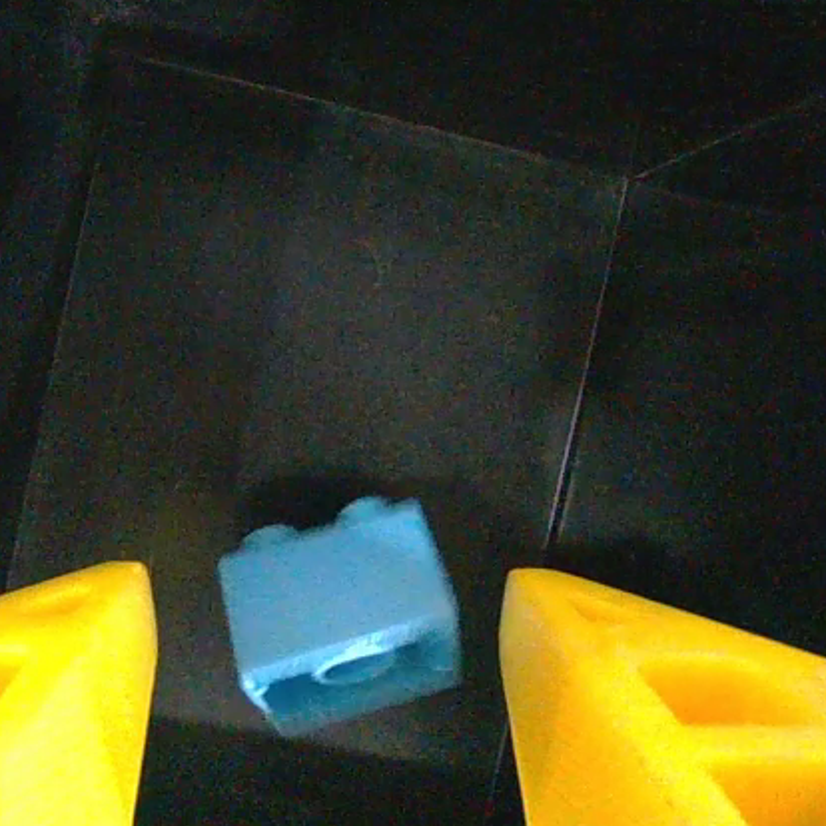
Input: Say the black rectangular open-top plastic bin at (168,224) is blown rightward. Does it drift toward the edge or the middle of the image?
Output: The middle
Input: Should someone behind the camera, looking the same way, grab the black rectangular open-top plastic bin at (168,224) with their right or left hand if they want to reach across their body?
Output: Right
